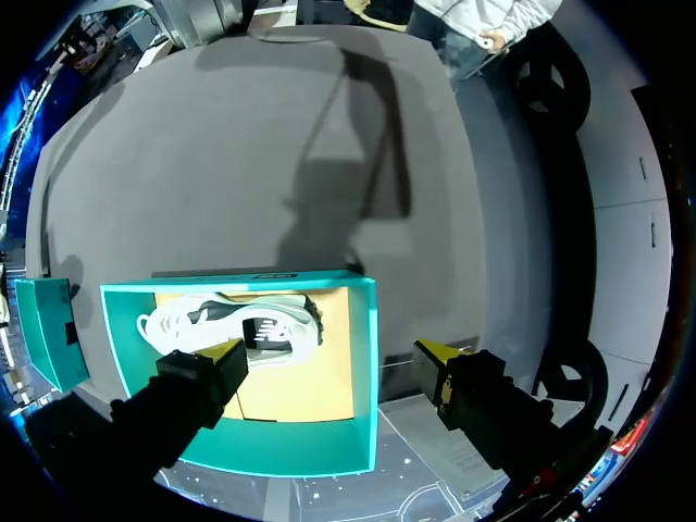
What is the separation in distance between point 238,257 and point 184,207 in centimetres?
14.4

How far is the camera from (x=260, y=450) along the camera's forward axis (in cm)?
26.5

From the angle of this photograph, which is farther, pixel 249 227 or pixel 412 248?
pixel 412 248

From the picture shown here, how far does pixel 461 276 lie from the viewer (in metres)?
0.39

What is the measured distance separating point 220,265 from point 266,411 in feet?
0.91

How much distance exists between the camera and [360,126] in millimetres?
367

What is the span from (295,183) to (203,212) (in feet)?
0.54

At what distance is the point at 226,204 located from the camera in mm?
342

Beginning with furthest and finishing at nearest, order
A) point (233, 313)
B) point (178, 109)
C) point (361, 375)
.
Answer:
point (178, 109), point (361, 375), point (233, 313)

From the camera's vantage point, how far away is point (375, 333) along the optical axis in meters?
0.23

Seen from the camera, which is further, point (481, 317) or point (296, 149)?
point (481, 317)

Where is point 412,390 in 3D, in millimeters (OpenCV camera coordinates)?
(142, 257, 385)

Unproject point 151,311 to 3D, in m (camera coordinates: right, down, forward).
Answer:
(-0.340, 0.092, 0.305)

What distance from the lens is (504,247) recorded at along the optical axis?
0.42m

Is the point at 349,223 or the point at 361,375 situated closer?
the point at 361,375

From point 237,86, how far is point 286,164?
0.759 ft

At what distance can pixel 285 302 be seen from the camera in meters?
0.31

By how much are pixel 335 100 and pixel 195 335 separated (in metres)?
0.46

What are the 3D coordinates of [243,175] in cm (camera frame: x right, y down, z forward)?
(-16.3, -14.2, 34.5)

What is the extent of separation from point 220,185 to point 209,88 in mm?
250

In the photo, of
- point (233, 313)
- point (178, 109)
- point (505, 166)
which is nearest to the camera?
point (233, 313)

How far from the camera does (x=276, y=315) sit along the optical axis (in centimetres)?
26.6

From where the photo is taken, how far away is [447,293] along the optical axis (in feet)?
1.28
